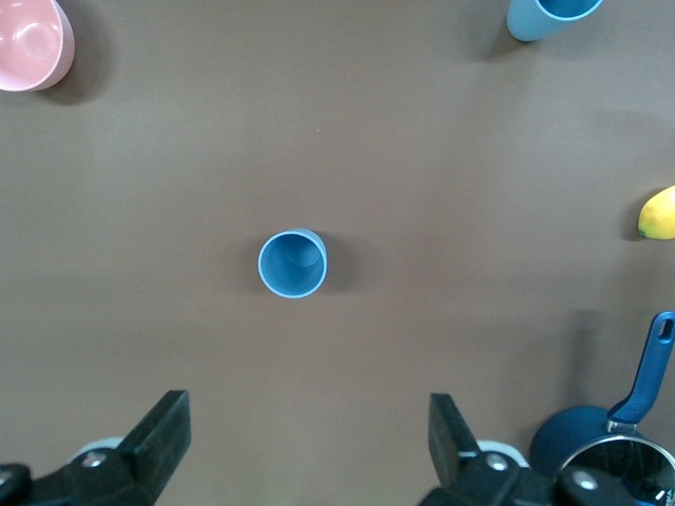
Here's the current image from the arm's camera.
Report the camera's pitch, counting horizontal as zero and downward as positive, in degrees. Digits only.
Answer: 79
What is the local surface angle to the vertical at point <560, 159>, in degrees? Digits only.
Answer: 90
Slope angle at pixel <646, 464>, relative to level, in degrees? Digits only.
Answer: 29
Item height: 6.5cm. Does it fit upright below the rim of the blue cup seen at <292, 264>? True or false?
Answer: True
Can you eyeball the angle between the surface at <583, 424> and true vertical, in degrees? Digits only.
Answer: 6
